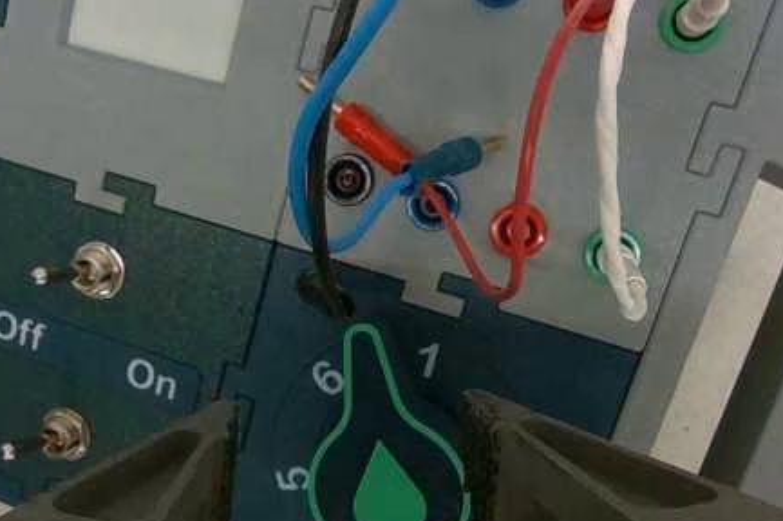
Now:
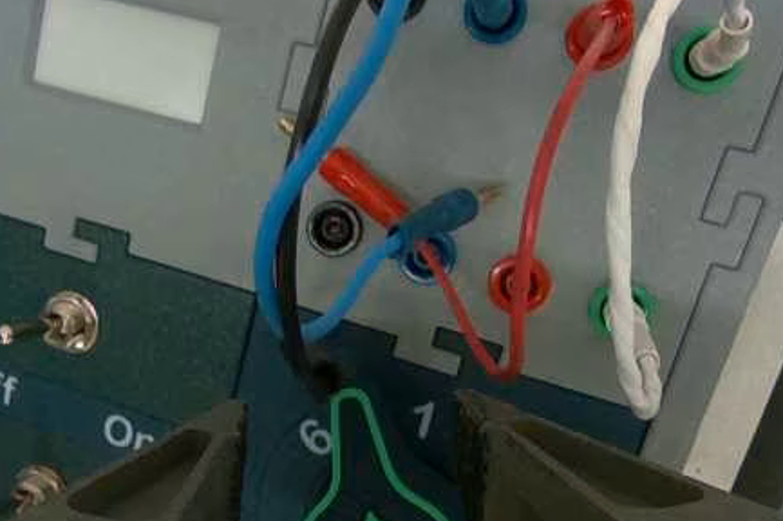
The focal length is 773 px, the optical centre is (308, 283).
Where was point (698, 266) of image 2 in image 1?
[684, 214]
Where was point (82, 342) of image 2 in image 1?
[108, 289]
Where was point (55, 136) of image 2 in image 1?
[87, 95]
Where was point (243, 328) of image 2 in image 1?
[261, 274]
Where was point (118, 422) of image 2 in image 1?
[140, 365]
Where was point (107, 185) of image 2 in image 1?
[135, 140]
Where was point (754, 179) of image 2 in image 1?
[735, 133]
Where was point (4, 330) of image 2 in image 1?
[36, 274]
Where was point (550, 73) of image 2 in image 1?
[547, 32]
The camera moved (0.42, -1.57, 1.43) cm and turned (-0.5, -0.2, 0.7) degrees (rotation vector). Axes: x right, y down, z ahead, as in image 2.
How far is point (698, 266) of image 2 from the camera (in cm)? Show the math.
In image 1: (684, 214)
Lens distortion: small
Corrected for the turn = (684, 214) rotated by (0.5, 0.2, -0.7) degrees = (687, 202)
Parallax in y = 202 − 266 = -64 px
Pixels from centre = 202 − 283 = -81 px
Depth = (focal length × move down − pixels from centre × move ahead) ÷ parallax = (773 × (-1.57) − (-81) × 1.43) ÷ (-64) = (-1213.61 − (-115.83)) ÷ (-64) = -1097.78 ÷ (-64) = 17.2 cm
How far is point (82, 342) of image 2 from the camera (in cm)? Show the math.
In image 1: (108, 289)
Lens distortion: small
Corrected for the turn = (108, 289) rotated by (0.5, 0.2, -0.7) degrees = (111, 285)
Parallax in y = 285 − 342 = -57 px
Pixels from centre = 285 − 283 = 2 px
Depth = (focal length × move down − pixels from centre × move ahead) ÷ parallax = (773 × (-1.57) − 2 × 1.43) ÷ (-57) = (-1213.61 − 2.86) ÷ (-57) = -1216.47 ÷ (-57) = 21.3 cm
